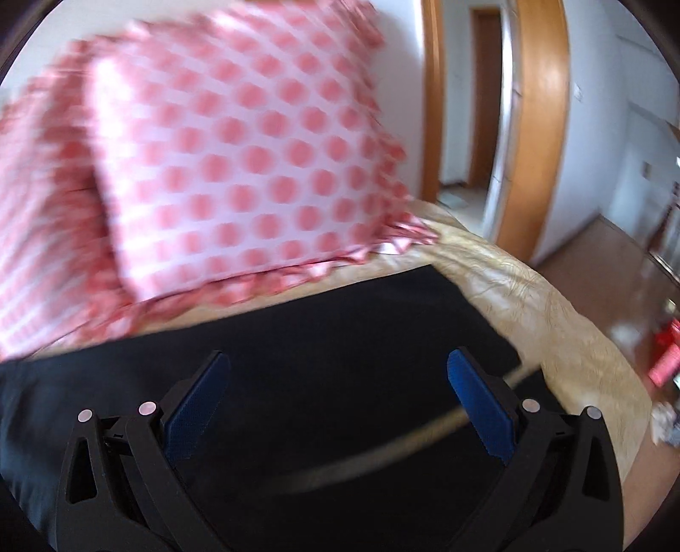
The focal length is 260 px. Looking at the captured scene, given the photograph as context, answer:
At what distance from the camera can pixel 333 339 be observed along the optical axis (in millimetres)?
263

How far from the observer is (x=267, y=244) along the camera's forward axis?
29.1 centimetres

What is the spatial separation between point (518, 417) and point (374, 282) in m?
0.27

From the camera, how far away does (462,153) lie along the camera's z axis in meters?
2.44

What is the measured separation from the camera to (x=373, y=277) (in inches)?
12.89

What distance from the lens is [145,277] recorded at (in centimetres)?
24.8

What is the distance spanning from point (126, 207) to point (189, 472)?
266mm

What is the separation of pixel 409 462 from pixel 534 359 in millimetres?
177

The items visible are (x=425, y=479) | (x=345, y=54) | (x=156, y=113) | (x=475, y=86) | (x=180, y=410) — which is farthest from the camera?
(x=475, y=86)

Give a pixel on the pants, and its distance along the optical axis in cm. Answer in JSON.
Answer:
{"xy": [340, 340], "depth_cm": 26.2}

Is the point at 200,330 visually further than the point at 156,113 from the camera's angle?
Yes

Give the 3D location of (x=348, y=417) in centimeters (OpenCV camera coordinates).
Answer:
(0.9, 11.8, 19.8)

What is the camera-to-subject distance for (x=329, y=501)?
14.1 centimetres

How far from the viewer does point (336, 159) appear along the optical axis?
25.8 cm

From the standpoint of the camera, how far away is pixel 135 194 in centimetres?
19.9

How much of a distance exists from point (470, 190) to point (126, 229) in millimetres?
2914

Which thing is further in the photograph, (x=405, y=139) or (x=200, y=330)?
(x=405, y=139)

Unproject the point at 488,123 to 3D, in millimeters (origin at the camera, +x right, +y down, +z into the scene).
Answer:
(1578, -1604, 2064)

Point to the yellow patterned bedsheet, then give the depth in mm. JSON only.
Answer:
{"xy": [553, 314], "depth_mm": 253}
